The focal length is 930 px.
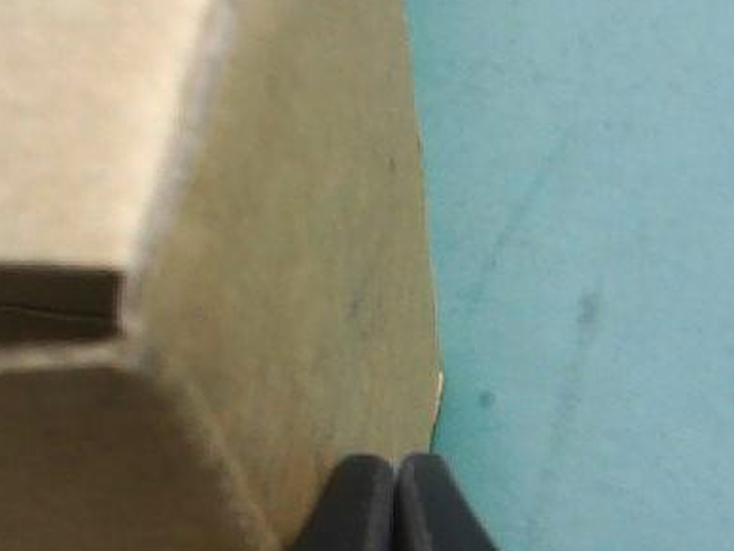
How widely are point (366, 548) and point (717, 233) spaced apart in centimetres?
20.2

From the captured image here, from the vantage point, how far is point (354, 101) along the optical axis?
11.3cm

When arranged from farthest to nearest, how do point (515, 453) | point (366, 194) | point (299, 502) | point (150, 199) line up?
1. point (515, 453)
2. point (366, 194)
3. point (299, 502)
4. point (150, 199)

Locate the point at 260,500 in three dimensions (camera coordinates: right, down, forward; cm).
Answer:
(-1.0, 2.1, 8.6)

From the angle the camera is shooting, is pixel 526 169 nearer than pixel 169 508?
No

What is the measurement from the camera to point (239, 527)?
8.5 centimetres

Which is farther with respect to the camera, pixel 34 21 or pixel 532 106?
pixel 532 106

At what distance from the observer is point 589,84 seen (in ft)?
0.95

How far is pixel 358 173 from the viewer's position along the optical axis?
117 millimetres

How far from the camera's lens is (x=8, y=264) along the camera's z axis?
2.41 inches

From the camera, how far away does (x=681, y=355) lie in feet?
0.83

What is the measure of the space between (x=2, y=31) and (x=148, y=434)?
0.03 m

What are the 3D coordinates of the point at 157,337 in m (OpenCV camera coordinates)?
(-0.014, 0.004, 0.063)

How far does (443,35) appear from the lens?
30.3 centimetres

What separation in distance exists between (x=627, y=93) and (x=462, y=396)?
0.355 feet

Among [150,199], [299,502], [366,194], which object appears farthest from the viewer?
[366,194]

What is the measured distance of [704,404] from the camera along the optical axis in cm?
24.7

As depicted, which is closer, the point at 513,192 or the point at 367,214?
the point at 367,214

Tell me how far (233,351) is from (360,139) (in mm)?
48

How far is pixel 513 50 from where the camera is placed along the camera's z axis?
0.976 ft

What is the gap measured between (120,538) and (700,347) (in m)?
0.20

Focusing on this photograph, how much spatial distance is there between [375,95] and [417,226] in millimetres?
50

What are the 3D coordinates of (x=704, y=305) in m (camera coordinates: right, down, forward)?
(0.093, 0.008, 0.257)
